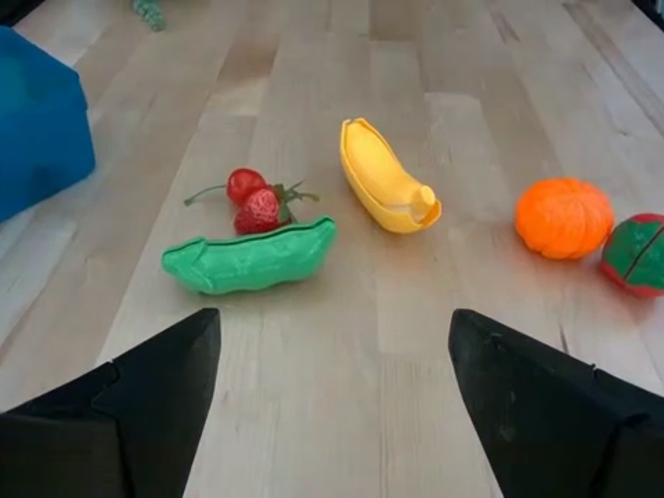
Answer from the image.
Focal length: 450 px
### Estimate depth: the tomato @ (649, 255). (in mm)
Roughly 230 millimeters from the viewpoint.

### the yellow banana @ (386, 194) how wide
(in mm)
Just about 32 millimeters.

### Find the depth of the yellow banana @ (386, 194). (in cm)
Approximately 26 centimeters.

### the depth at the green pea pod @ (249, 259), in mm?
The green pea pod @ (249, 259) sits about 229 millimeters away.

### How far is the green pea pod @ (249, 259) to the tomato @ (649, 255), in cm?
Around 21 centimeters.

